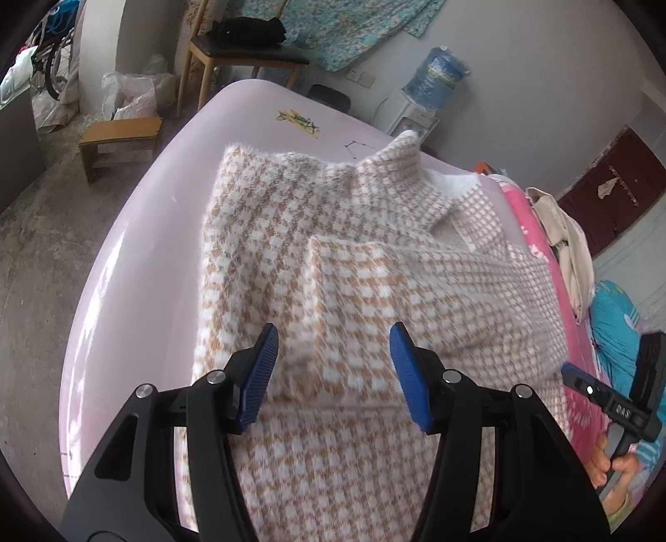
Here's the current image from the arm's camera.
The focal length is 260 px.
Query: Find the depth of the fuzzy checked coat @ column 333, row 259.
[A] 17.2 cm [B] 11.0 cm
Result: A
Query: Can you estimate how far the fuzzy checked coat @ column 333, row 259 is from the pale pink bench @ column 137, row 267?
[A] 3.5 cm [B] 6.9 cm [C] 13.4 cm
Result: C
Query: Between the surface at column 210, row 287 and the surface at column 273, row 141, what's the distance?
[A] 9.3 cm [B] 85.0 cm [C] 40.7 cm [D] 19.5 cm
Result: D
